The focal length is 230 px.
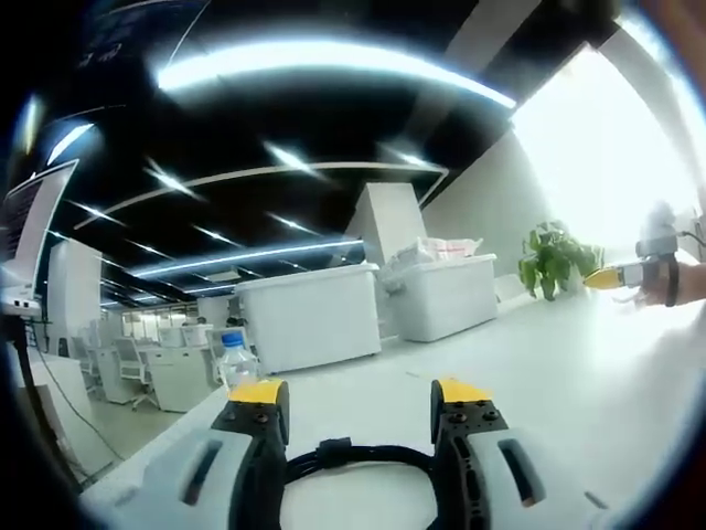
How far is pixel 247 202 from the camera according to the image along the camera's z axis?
128.23 inches

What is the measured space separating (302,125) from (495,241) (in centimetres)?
279.5

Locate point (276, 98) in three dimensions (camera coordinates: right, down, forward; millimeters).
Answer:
(-842, -1684, 1731)

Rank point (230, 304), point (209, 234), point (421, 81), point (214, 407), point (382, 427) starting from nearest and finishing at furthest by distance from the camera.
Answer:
point (382, 427)
point (214, 407)
point (421, 81)
point (209, 234)
point (230, 304)

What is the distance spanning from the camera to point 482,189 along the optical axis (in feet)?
9.272

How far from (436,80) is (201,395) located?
4063 mm

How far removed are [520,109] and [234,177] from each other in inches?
141.17

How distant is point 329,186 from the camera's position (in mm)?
3318

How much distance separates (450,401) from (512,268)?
307.5 cm

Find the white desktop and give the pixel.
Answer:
[552,387]

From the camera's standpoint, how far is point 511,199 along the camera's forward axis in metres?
2.381

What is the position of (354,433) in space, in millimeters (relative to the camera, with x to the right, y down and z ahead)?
(-8, 193, 225)

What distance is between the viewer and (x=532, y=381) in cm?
21.5

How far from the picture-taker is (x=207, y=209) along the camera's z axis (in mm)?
3058

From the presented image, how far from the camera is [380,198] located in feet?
10.125

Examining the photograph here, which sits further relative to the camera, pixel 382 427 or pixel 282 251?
pixel 282 251

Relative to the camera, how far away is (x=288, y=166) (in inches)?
98.55

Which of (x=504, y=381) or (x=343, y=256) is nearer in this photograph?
(x=504, y=381)

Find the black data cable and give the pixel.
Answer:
(355, 457)
